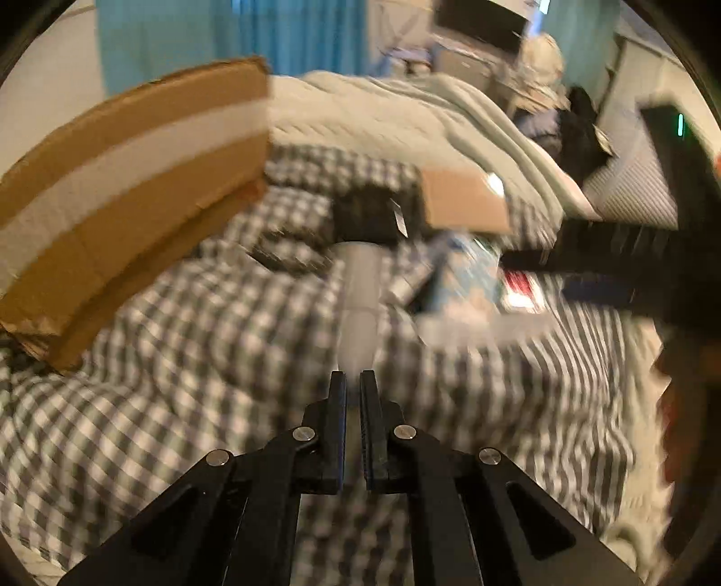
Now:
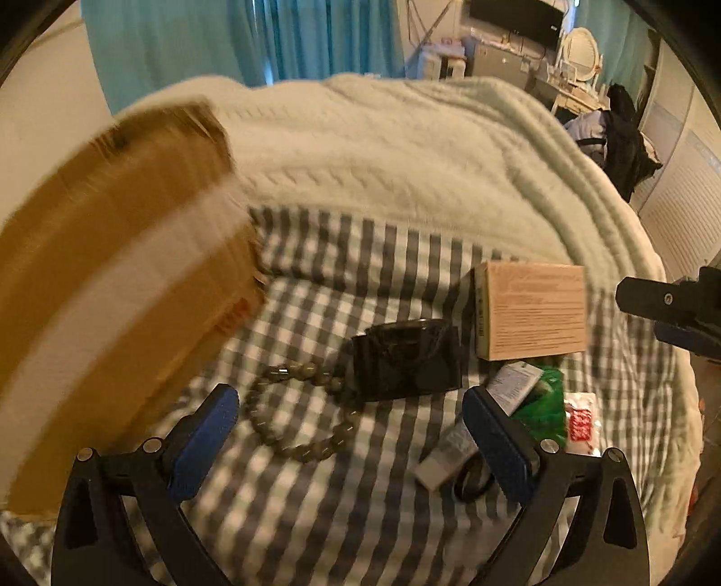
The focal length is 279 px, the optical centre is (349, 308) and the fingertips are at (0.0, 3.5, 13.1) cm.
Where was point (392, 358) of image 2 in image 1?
[359, 207]
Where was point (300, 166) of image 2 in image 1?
[287, 122]
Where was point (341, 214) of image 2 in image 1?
[320, 146]
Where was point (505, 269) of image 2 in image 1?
[439, 176]
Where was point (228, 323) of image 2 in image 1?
[243, 196]
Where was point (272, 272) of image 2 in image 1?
[269, 181]
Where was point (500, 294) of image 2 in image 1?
[436, 188]
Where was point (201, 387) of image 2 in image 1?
[214, 245]
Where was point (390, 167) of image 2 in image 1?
[354, 124]
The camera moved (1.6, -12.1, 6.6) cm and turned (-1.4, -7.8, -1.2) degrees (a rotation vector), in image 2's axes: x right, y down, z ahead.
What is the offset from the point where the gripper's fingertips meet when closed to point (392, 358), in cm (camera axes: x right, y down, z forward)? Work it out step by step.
Match in image 1: (359, 207)
Lens distortion: small
Corrected for the turn = (359, 207) rotated by (1.4, 7.8, 1.2) degrees = (400, 198)
Shift in y = 198 - 358 = -160 px
Pixels from centre = 198 - 308 = -110 px
Depth = (focal length * move down - pixels from centre * move ahead) / shift = (279 * (-12.1) - (-110) * 6.6) / (-160) = (-3375.9 - (-726)) / (-160) = -2649.9 / (-160) = 16.6 cm
Right of the camera = (x - centre x) * depth / focal length = (392 - 349) * 16.6 / 279 = 2.6 cm
Down from the camera = (y - centre y) * depth / focal length = (358 - 308) * 16.6 / 279 = 3.0 cm
Offset = (right, down, depth) - fingertips = (2.6, 3.0, 16.6) - (0.0, 3.5, 13.1) = (2.6, -0.5, 3.5) cm
Would the fingertips close on that exact spot? no
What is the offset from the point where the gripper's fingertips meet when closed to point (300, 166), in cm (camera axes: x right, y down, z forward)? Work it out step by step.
Match in image 1: (287, 122)
Lens distortion: too large to triangulate
Estimated depth: about 24.8 cm
Right of the camera: about -4.9 cm
Down from the camera: about -14.1 cm
Offset = (right, down, depth) - fingertips = (-4.9, -14.1, 24.8) - (0.0, 3.5, 13.1) = (-4.9, -17.6, 11.7) cm
Would the fingertips close on that exact spot? no
